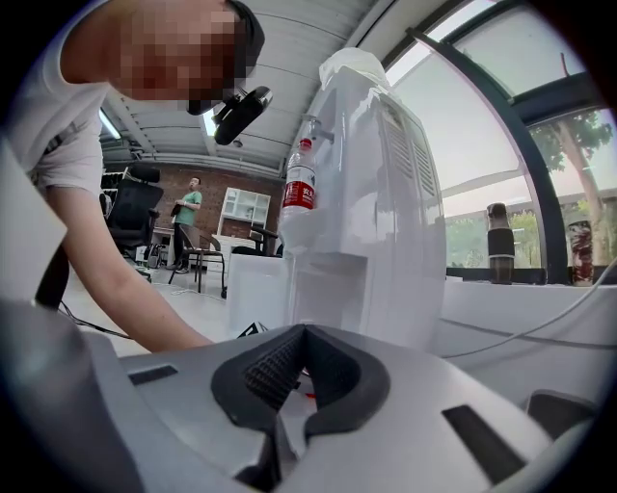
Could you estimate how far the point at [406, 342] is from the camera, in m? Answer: 0.184 meters.
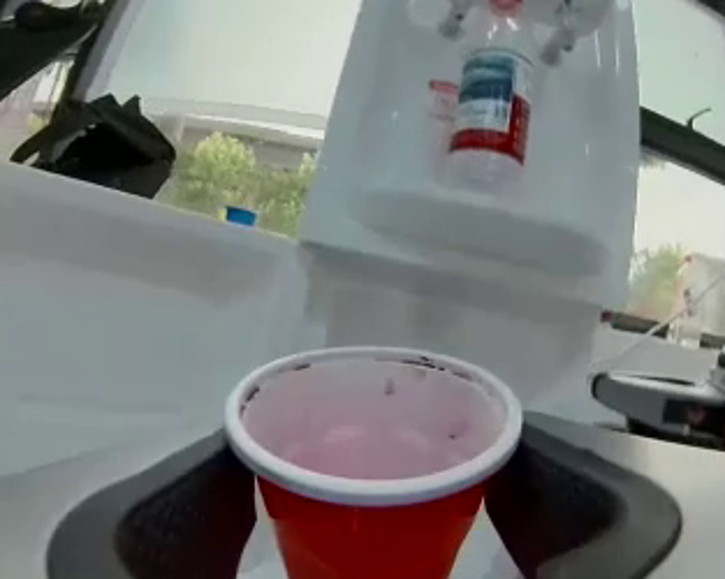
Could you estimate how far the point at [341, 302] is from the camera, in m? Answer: 0.322 meters.
